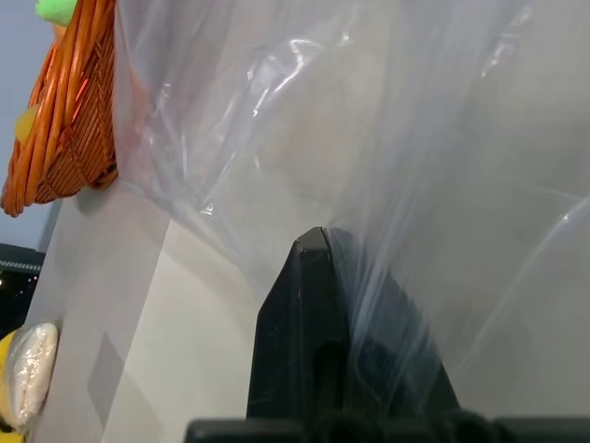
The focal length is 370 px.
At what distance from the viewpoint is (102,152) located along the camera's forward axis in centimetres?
30.3

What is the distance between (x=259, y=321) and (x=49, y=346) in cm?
36.3

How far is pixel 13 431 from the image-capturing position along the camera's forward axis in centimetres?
34.0

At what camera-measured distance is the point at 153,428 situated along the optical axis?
0.190 m

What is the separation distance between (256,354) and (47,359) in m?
0.367

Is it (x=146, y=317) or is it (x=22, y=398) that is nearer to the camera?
(x=146, y=317)

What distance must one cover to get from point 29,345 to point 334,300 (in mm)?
381

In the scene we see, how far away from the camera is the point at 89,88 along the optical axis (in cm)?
26.1

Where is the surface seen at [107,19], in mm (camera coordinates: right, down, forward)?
(-130, -140, 253)

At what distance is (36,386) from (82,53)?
289 mm

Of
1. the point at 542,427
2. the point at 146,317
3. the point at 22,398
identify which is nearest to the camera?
the point at 542,427

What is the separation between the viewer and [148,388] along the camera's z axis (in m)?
0.200

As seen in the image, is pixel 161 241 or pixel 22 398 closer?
pixel 161 241

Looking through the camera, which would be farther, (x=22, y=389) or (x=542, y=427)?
(x=22, y=389)

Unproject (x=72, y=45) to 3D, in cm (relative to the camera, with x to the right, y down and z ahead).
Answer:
(-15.1, -11.9, 24.7)

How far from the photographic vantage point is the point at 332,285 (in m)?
0.068

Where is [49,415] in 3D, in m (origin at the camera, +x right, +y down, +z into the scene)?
(-0.207, 0.163, 0.305)

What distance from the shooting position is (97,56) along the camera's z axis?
25.6cm

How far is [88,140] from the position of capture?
11.20 inches

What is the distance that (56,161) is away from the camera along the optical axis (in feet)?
0.907

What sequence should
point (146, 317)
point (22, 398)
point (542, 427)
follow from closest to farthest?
point (542, 427)
point (146, 317)
point (22, 398)

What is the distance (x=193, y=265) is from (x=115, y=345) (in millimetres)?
88

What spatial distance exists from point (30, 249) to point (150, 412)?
0.656 m
